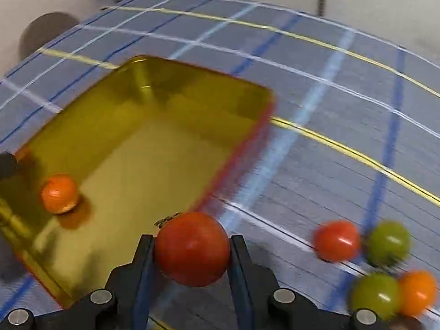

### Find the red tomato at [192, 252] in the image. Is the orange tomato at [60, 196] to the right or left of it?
left

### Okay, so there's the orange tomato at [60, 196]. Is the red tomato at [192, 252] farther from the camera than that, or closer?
closer

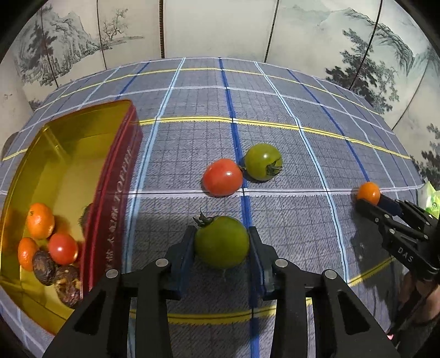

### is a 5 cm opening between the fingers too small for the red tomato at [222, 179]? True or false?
false

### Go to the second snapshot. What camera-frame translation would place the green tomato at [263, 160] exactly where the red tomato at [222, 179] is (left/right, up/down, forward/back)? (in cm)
3.7 left, then 1.7 down, then 0.8 back

